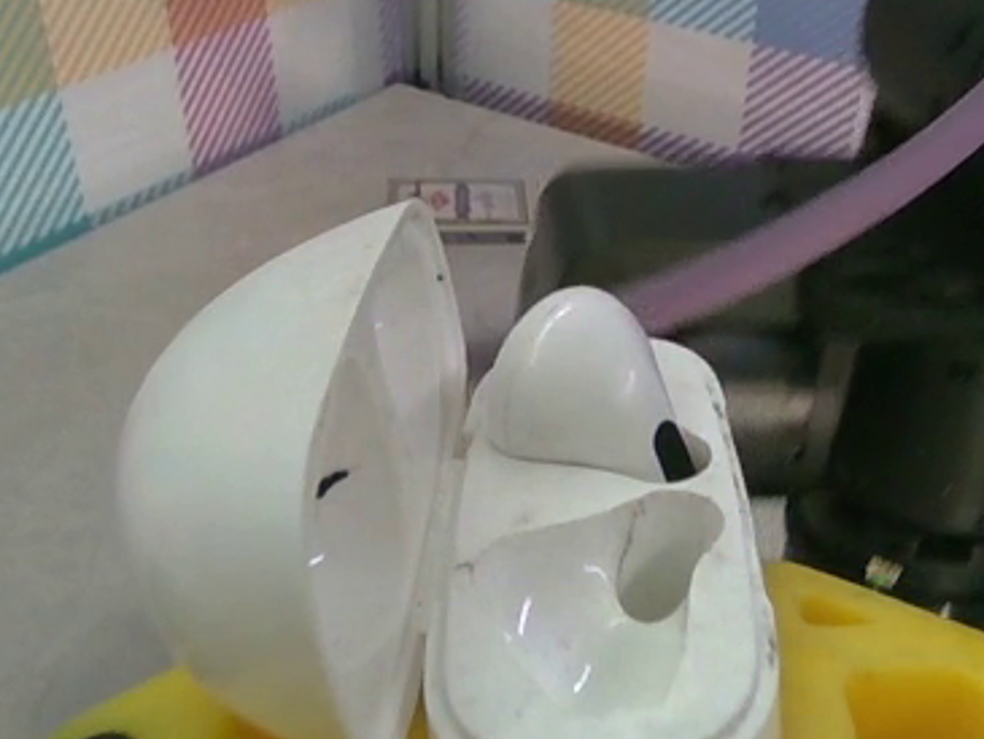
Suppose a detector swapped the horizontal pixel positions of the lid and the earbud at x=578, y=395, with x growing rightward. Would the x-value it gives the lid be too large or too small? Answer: too large
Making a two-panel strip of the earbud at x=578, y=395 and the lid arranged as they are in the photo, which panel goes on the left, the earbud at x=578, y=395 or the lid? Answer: the lid
